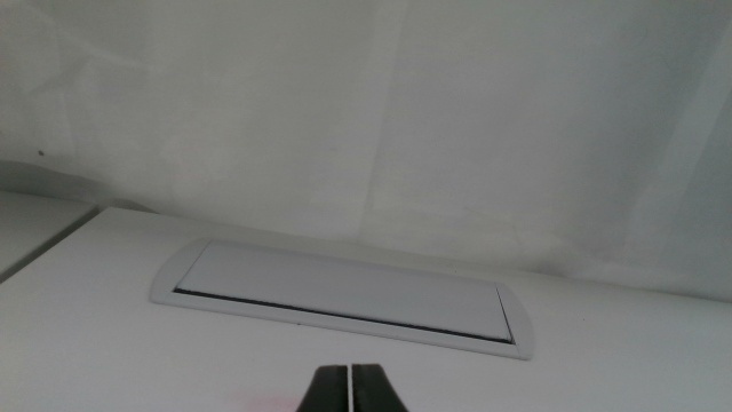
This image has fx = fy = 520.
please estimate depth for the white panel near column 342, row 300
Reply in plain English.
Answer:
The white panel near column 342, row 300 sits 18.1 in from the camera.
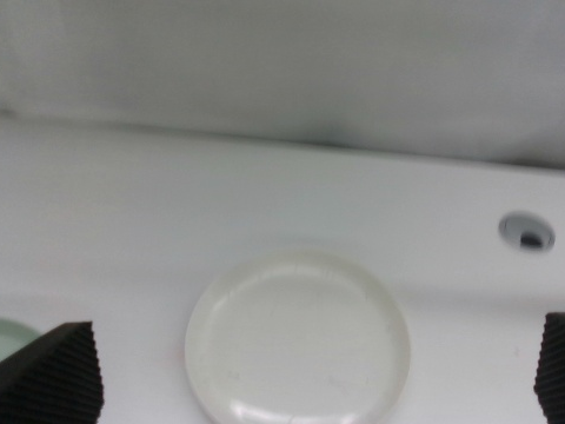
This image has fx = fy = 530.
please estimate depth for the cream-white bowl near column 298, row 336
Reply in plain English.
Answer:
The cream-white bowl near column 298, row 336 sits 17.8 in from the camera.
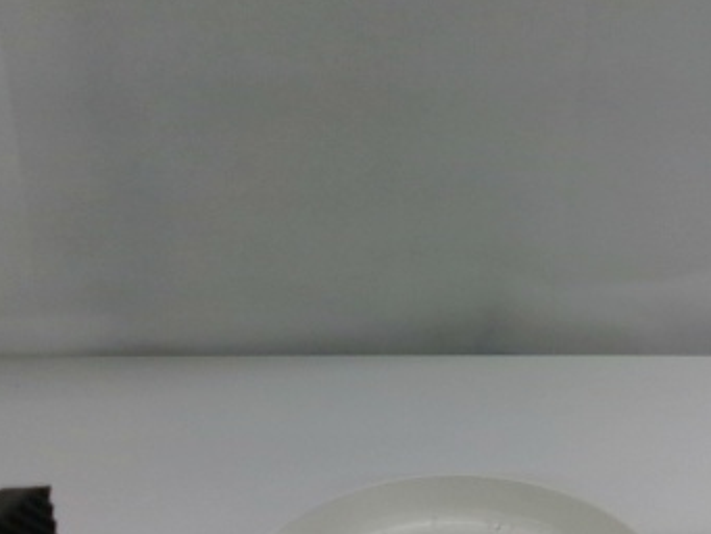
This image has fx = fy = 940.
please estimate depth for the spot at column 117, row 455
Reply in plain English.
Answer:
The spot at column 117, row 455 sits 20.1 in from the camera.
